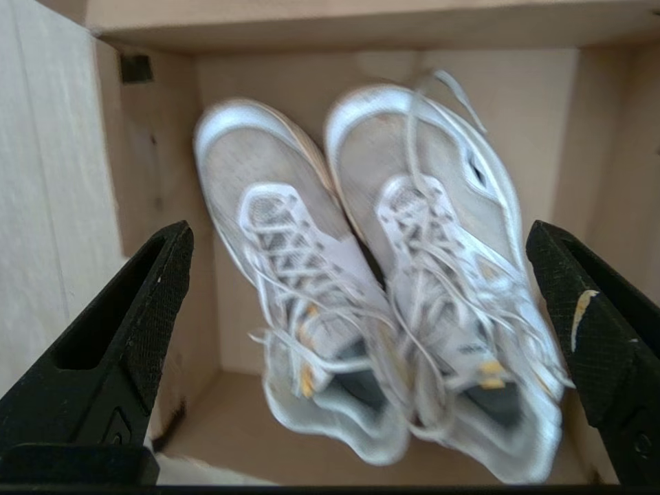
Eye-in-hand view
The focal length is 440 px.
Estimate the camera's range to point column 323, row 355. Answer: 11.2 in
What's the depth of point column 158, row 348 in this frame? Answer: 3.8 in
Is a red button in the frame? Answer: nope
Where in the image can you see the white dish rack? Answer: not in view
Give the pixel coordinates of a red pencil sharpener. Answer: not visible
